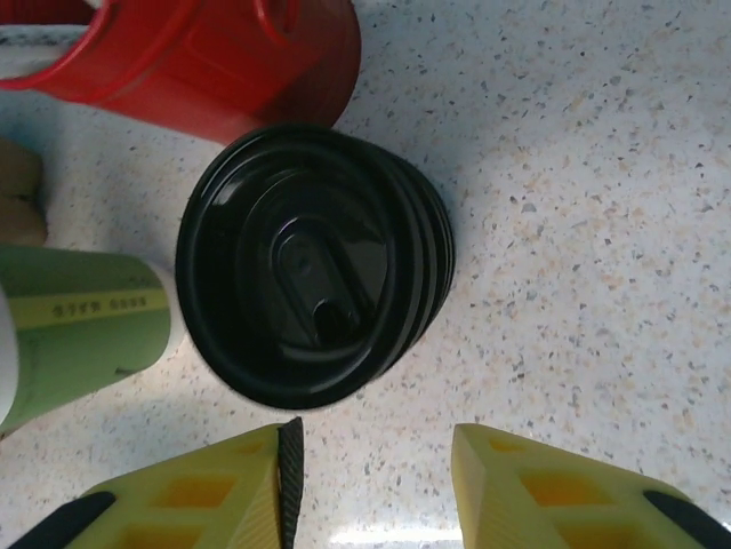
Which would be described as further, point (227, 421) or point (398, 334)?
point (227, 421)

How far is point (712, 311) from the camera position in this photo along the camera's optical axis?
15.9 centimetres

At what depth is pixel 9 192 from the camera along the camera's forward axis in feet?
0.864

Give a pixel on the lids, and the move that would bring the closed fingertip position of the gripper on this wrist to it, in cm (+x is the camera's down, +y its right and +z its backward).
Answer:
[308, 262], offset (-4.0, -2.2, -6.3)

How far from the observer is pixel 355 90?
204 mm

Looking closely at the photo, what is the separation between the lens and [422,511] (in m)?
0.206

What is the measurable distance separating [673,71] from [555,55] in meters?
0.041

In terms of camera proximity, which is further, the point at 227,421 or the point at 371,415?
the point at 227,421

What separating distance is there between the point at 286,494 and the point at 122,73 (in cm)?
11.8

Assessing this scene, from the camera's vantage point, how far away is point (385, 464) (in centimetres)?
21.2

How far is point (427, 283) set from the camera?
135 mm

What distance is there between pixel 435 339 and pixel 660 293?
0.088 metres

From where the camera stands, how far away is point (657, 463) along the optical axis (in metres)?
0.169

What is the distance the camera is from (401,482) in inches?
8.23

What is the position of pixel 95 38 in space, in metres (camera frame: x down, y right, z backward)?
(-0.059, -0.067, -0.109)

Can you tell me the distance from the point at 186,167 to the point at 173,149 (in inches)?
0.56

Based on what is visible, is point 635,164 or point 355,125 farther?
point 355,125

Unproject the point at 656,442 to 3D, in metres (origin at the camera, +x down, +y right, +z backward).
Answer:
(0.062, 0.110, -0.169)
